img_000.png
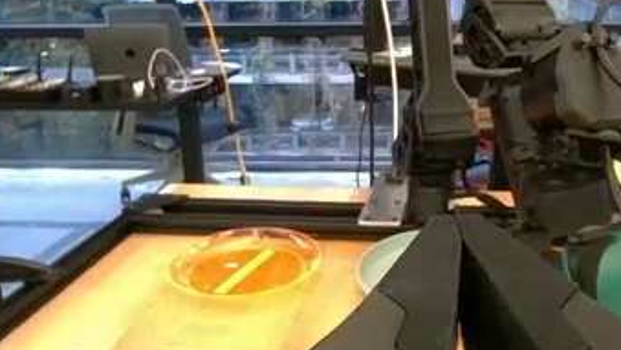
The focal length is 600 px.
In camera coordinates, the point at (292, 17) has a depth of 11.3 feet.
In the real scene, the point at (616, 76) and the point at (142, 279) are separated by 1.6 feet, point to point.
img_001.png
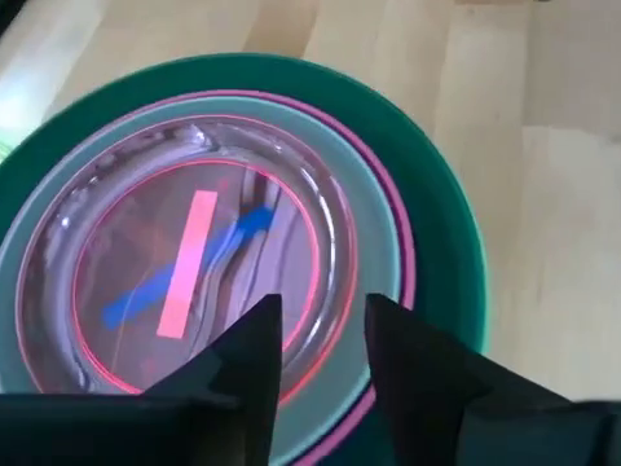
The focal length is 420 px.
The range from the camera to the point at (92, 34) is 1.1 feet.
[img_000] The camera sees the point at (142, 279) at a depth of 2.1 feet.
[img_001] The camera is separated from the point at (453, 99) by 0.8 feet.
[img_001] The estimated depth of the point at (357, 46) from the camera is 0.9 feet.
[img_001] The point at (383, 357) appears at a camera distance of 0.3 feet.
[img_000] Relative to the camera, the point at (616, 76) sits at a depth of 1.3 feet.
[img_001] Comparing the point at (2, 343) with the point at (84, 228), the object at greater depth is the point at (84, 228).
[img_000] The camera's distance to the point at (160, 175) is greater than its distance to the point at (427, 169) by 9.2 feet.
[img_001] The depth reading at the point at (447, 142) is 0.8 feet.
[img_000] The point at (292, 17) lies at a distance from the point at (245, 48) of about 1.1 feet.
